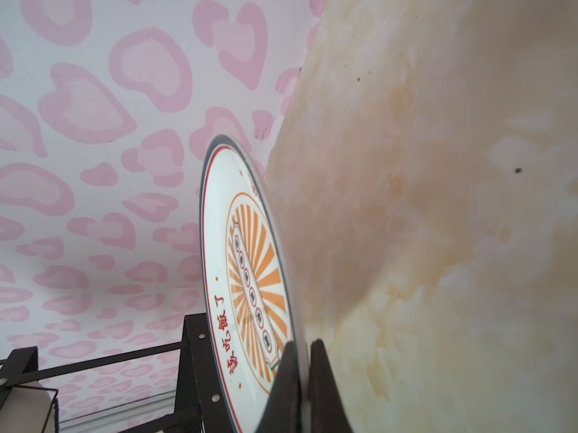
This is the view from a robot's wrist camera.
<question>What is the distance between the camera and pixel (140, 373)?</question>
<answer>About 67.8 centimeters.</answer>
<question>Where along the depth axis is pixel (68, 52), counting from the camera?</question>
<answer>About 22.3 centimeters.</answer>
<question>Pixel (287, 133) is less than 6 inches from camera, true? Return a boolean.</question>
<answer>False</answer>
